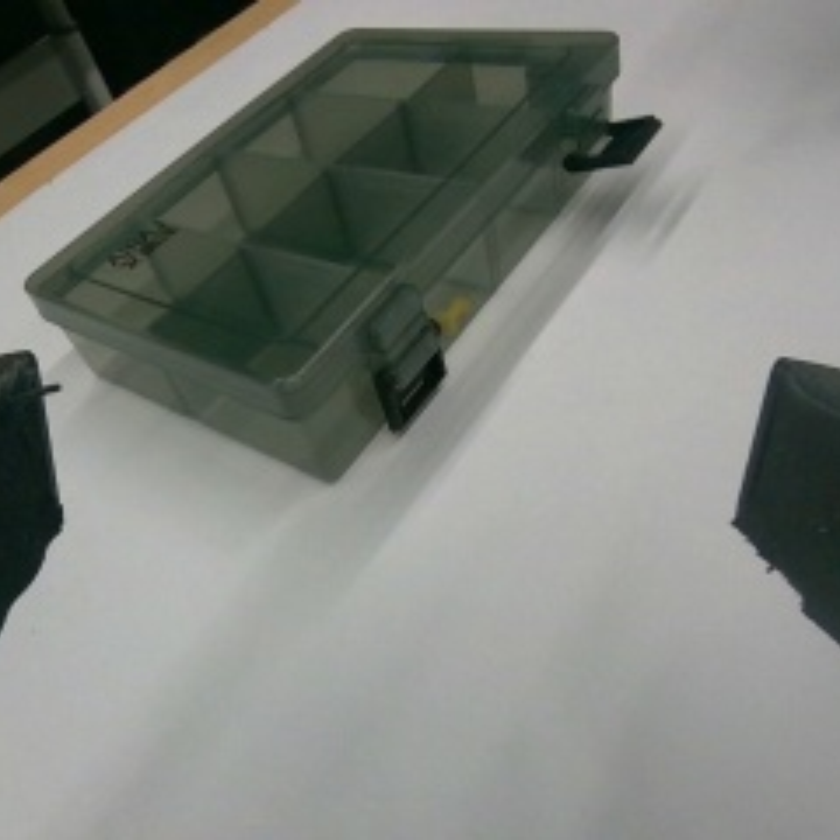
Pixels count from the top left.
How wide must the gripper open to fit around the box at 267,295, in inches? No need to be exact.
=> 8 in
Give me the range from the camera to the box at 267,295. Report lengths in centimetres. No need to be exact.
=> 26 cm
